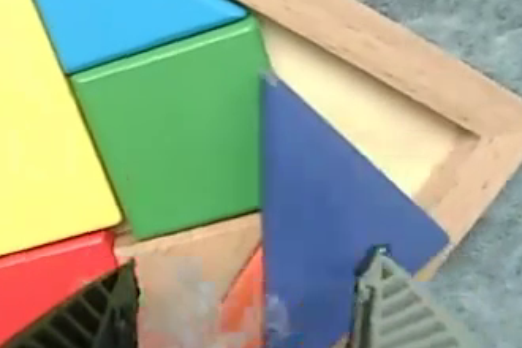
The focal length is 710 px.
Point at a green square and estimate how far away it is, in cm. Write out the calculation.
Location: (171, 109)
Opposite edges: (162, 47), (220, 219)
Span in pixels = √((220 − 162)² + (219 − 47)²) = 182 px
Actual span ≈ 3.6 cm
Depth = focal length × actual span ÷ span in pixels = 710 × 3.6 ÷ 182 = 14.0 cm
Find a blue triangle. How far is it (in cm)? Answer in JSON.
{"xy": [111, 5], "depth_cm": 12.4}
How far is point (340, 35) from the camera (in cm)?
12.7
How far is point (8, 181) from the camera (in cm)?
13.6
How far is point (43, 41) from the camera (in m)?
0.126
